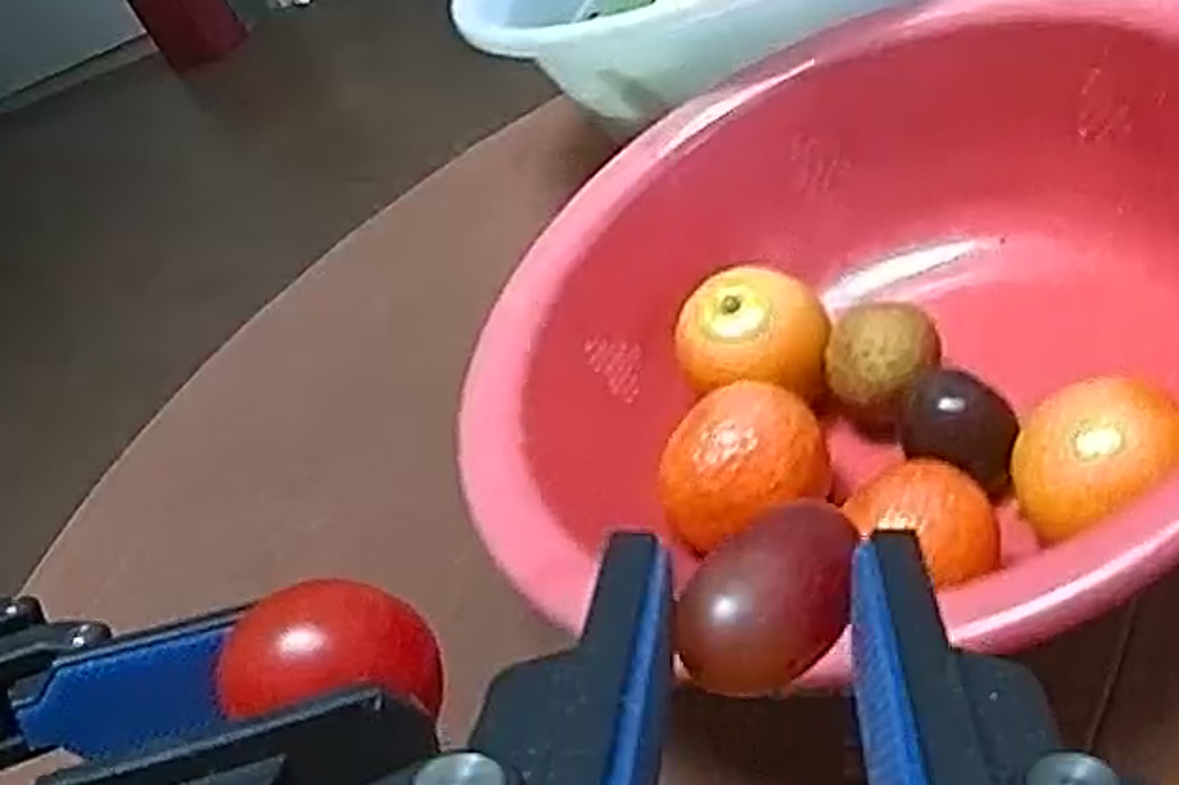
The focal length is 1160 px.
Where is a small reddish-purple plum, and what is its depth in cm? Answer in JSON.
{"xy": [765, 598], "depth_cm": 12.3}
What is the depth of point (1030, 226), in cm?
29.6
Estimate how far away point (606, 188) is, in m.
0.296
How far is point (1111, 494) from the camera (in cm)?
19.8
